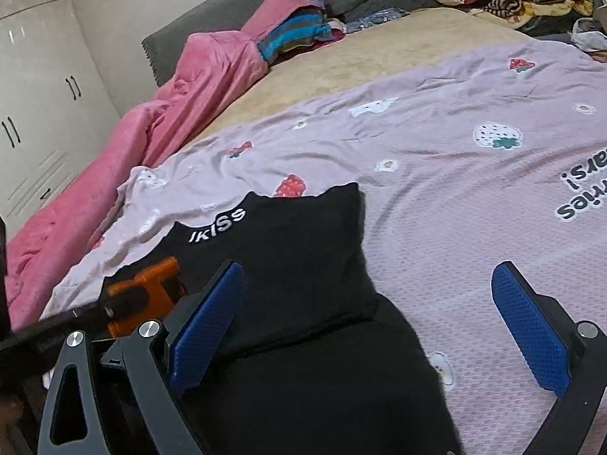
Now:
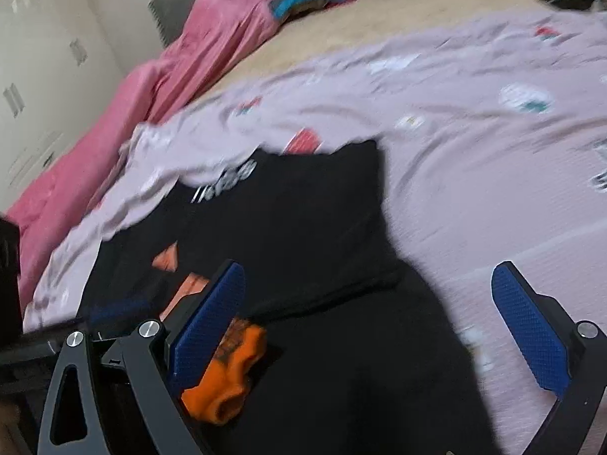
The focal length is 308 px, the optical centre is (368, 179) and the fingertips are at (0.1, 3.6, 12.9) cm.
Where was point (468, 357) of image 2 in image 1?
[437, 377]
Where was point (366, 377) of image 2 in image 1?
[347, 397]
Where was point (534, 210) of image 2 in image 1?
[500, 243]
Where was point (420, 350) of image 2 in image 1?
[392, 372]
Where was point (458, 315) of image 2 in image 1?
[427, 342]
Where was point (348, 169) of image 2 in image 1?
[329, 213]
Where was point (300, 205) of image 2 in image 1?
[287, 247]
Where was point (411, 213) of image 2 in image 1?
[386, 252]
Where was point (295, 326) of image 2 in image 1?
[282, 355]
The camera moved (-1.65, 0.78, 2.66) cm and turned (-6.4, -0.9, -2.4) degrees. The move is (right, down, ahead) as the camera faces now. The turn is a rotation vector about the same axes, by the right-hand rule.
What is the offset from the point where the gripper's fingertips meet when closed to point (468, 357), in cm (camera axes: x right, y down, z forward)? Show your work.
Same point in image 1: (437, 377)
Lens distortion: too large to triangulate
Depth by eye ≈ 13.8 cm
Right of the camera ≈ 5.3 cm
Down from the camera ≈ 9.5 cm
Offset = (right, down, depth) - fingertips = (5.3, 9.5, 13.8) - (0.1, 3.6, 12.9) = (5.2, 5.9, 0.9) cm
Between the fingers? no
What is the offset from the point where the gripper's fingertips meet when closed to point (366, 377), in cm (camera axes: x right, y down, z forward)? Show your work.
Same point in image 1: (347, 397)
Lens distortion: too large to triangulate
Depth by eye ≈ 14.9 cm
Right of the camera ≈ -0.1 cm
Down from the camera ≈ 11.3 cm
Offset = (right, down, depth) - fingertips = (-0.1, 11.3, 14.9) - (0.1, 3.6, 12.9) = (-0.2, 7.7, 2.0) cm
Between the fingers? no
